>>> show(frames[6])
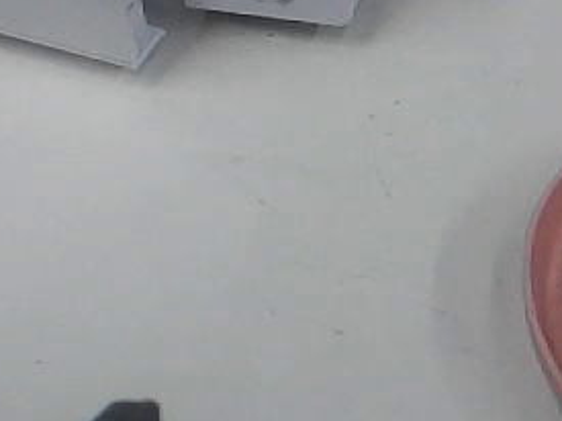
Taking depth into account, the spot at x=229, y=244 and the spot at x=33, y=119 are 13 centimeters apart.
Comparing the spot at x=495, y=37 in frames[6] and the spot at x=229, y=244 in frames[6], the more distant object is the spot at x=495, y=37 in frames[6].
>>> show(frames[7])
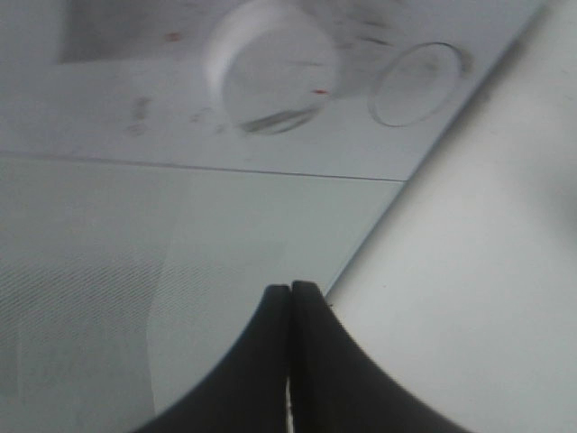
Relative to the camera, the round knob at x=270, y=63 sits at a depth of 13 centimeters.
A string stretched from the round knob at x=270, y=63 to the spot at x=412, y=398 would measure 9 centimeters.
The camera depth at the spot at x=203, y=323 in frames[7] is 24 centimeters.
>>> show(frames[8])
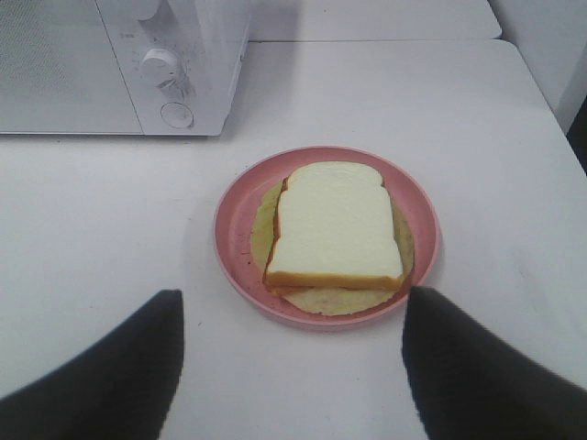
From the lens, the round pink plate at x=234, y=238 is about 44 centimeters away.
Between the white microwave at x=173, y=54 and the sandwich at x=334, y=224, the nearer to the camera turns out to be the sandwich.
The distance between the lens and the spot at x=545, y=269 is 42 centimeters.
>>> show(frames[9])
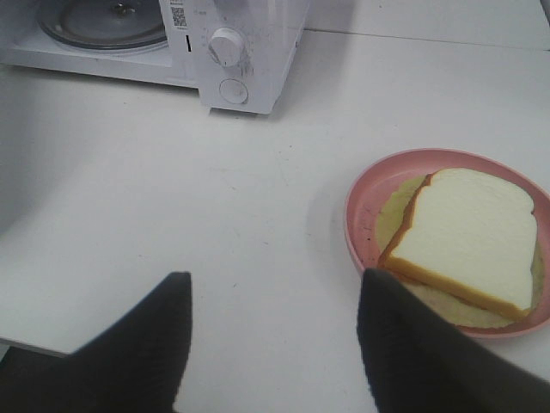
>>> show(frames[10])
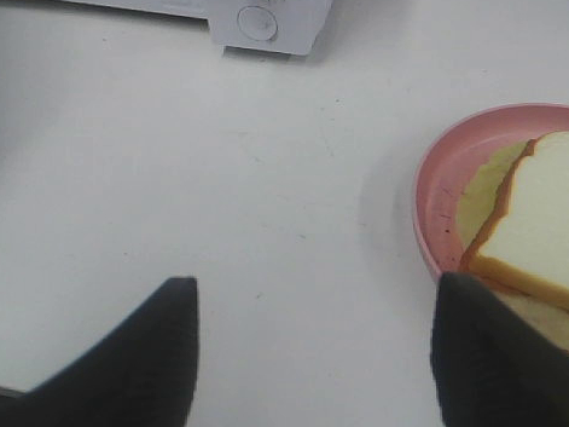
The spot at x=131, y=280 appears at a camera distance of 42 centimeters.
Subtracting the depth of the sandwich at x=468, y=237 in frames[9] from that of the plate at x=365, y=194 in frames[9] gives 8 centimeters.
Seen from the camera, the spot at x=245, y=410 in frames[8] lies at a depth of 34 centimeters.
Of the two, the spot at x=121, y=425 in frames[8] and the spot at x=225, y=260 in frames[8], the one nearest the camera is the spot at x=121, y=425 in frames[8].
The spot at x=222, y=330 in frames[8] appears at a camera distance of 39 centimeters.
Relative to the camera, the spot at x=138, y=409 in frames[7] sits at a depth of 29 centimeters.
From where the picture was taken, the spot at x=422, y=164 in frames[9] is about 47 centimeters away.
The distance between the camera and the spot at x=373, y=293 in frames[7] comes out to 25 centimeters.
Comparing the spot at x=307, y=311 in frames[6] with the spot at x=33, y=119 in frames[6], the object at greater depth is the spot at x=33, y=119 in frames[6].
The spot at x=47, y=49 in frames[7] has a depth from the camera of 11 centimeters.
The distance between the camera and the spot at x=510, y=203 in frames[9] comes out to 39 centimeters.
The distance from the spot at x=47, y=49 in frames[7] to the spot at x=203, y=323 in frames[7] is 17 centimeters.
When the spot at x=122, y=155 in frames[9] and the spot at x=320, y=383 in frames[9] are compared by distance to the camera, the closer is the spot at x=320, y=383 in frames[9].
